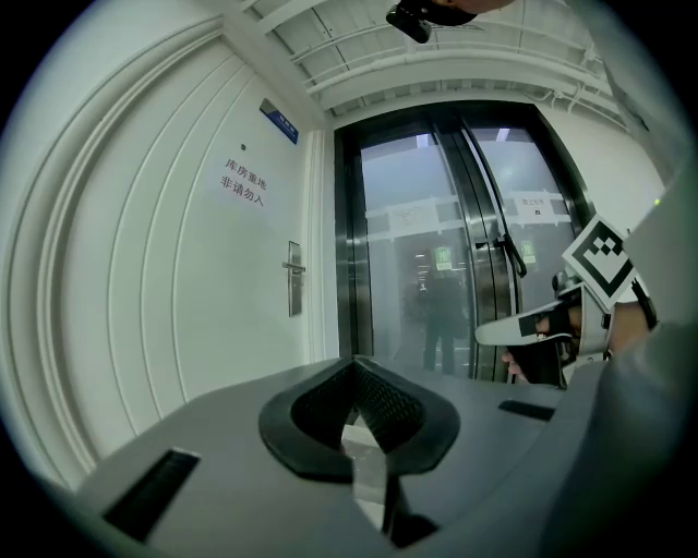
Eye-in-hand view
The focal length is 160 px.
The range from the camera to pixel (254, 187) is 52.2 centimetres.
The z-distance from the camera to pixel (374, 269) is 106.0 centimetres.
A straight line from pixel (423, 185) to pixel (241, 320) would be 123.7 centimetres long.
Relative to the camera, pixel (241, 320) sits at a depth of 45.5 centimetres.
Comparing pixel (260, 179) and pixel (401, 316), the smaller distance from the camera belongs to pixel (260, 179).
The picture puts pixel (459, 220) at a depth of 86.5 centimetres.
